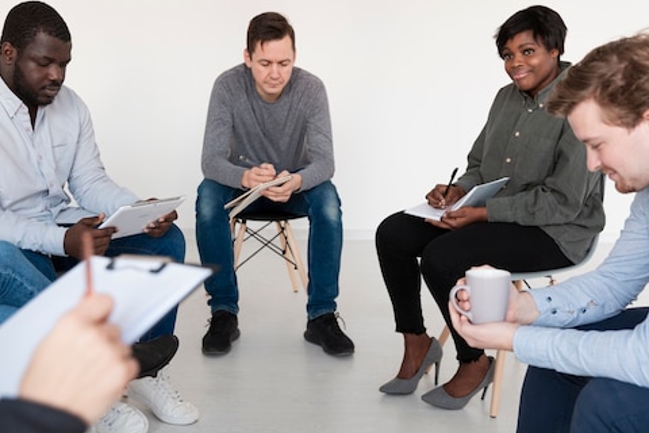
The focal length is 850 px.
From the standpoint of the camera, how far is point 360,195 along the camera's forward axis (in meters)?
4.83

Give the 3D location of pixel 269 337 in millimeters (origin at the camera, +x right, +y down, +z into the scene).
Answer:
(-198, 439, 3095)

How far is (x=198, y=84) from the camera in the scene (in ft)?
15.2

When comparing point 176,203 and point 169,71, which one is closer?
point 176,203

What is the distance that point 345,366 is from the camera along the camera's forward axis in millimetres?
2819

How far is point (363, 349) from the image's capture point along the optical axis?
298 cm

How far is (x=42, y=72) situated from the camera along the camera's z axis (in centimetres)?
227

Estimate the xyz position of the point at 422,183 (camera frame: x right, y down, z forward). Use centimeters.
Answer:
(56, -19, 485)

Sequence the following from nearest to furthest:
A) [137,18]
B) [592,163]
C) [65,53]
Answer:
[592,163], [65,53], [137,18]

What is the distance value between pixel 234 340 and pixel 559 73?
1.44 m

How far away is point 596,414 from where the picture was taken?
1.29 metres

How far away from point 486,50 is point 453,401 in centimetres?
272

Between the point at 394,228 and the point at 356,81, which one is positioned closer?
the point at 394,228

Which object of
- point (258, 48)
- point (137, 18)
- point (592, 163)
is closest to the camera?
point (592, 163)

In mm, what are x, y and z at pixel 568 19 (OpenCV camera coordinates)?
(1361, -1097, 4694)

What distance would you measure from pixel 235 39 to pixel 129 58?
1.89ft

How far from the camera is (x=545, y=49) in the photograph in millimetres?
2452

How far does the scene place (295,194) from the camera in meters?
3.15

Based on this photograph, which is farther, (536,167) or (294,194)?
(294,194)

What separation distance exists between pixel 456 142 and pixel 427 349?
94.2 inches

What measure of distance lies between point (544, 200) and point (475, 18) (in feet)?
8.34

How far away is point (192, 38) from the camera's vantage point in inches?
181

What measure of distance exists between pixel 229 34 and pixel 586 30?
1.98 meters
